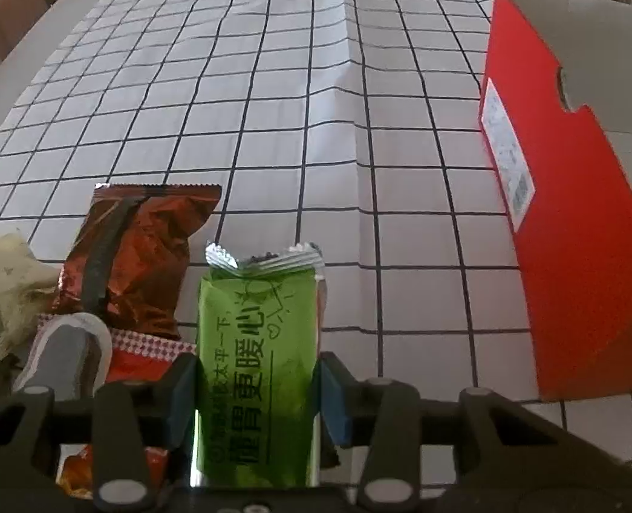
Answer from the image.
depth check: the red box at <570, 233> vs the brown foil packet at <141, 251>, which is farther Seen from the camera, of the red box at <570, 233> and the brown foil packet at <141, 251> the further one is the brown foil packet.
how far is it the brown foil packet at <141, 251> to the green snack packet at <259, 366> The green snack packet at <259, 366> lies at a distance from the brown foil packet at <141, 251> of about 0.114 m.
Tell me: pixel <410, 95> or the green snack packet at <259, 366>, which is nearer the camera? Comparing how far pixel <410, 95> and the green snack packet at <259, 366> are from the camera, the nearer is the green snack packet at <259, 366>.
